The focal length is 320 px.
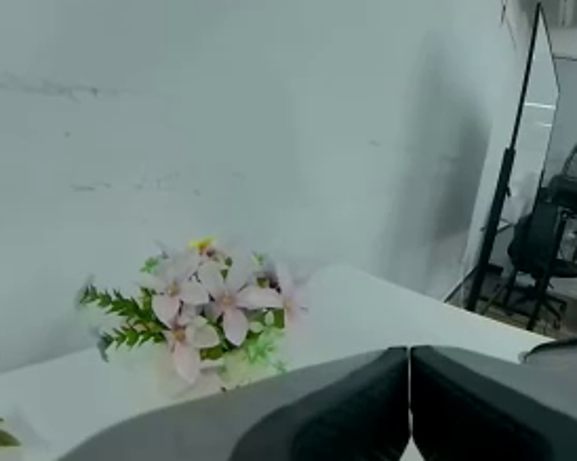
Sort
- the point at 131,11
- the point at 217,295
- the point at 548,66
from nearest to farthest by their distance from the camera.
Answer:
the point at 217,295, the point at 131,11, the point at 548,66

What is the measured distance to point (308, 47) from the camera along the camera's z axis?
1.910 feet

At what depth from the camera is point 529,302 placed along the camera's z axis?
2.172 meters

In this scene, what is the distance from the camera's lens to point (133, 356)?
0.418m

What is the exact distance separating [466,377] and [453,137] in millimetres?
1542

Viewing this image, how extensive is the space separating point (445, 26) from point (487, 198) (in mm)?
1953

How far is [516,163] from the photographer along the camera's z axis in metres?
0.941

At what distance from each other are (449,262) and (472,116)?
98.8 centimetres

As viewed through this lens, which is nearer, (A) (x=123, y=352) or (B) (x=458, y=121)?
(A) (x=123, y=352)

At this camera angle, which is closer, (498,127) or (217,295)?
(217,295)

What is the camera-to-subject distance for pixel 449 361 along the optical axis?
0.286 feet

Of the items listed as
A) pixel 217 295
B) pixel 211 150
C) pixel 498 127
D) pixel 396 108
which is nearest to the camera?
pixel 217 295

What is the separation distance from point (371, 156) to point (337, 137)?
17.7 cm

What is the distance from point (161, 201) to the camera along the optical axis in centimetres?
49.4

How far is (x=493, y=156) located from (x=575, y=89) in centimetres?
146.9

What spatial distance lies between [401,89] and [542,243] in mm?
1942

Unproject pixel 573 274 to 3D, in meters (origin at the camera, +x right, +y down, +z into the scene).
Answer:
(2.084, 0.408, 1.753)

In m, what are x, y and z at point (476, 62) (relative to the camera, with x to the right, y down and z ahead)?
(0.940, -0.898, 1.317)

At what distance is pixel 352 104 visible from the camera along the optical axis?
736 mm

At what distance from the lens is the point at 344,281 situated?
2.293 feet

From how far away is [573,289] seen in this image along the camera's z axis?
8.098 feet

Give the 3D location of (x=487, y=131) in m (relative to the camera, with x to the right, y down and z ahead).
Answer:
(1.348, -0.691, 1.831)

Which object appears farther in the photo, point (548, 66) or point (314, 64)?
point (548, 66)
